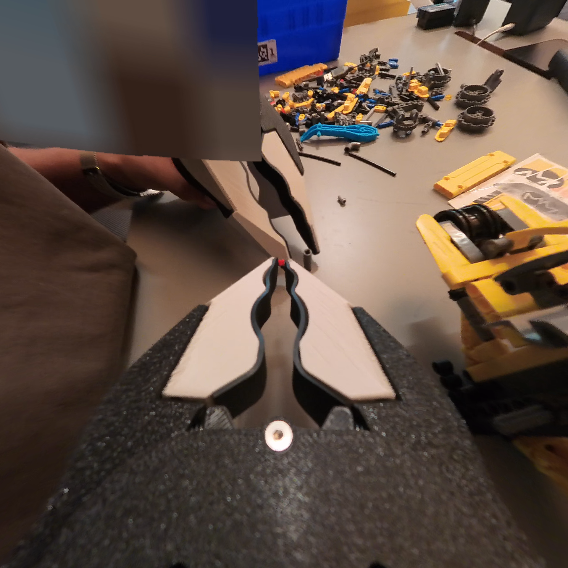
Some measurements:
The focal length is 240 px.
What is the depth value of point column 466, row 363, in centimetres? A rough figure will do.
15 cm
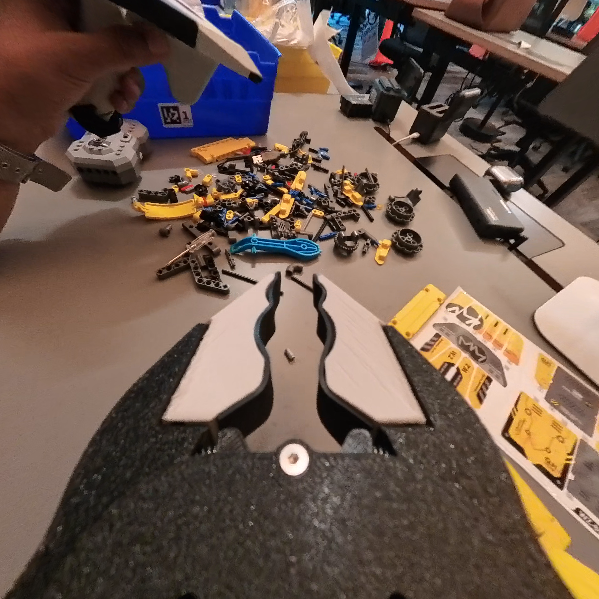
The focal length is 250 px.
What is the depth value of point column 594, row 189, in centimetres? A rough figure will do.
230 cm
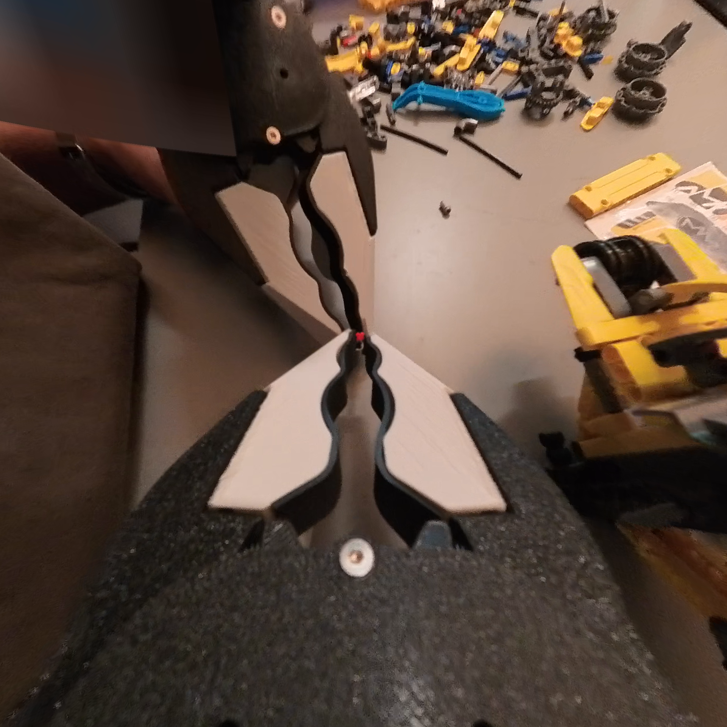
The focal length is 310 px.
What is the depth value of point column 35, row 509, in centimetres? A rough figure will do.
12 cm
